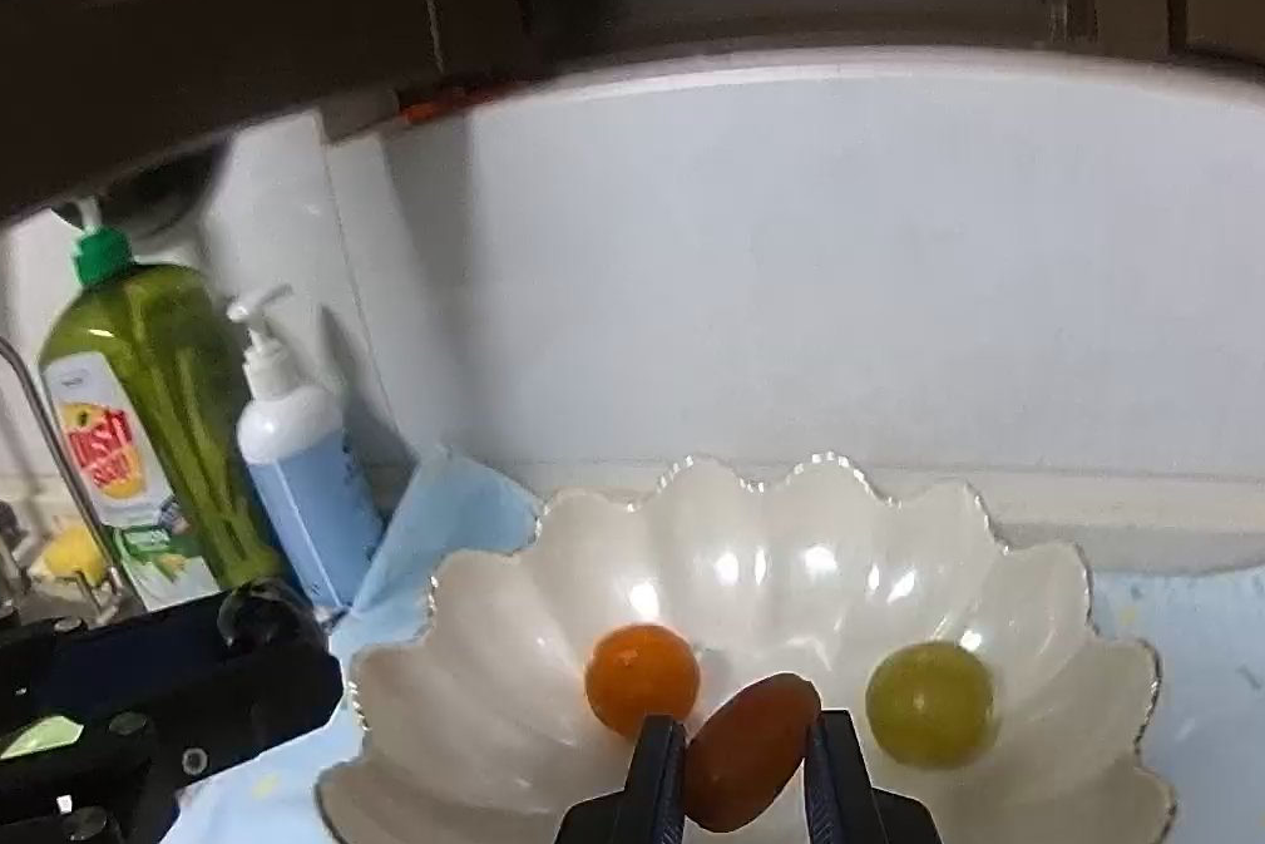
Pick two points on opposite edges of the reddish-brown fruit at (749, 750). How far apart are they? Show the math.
Actual span ~ 1.7 cm
Endpoints: (707, 718), (789, 781)
Span in the image = sqrt((789 - 707)**2 + (781 - 718)**2) = 103 px
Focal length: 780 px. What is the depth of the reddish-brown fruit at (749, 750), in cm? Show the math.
Distance = focal length * actual span / span in the image = 780 * 1.7 / 103 = 12.9 cm
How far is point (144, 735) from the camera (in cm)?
9.2
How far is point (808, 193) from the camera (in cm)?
30.0
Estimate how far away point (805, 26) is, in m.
0.35
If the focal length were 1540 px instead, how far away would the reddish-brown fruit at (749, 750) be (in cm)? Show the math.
Distance = focal length * actual span / span in the image = 1540 * 1.7 / 103 = 25.4 cm
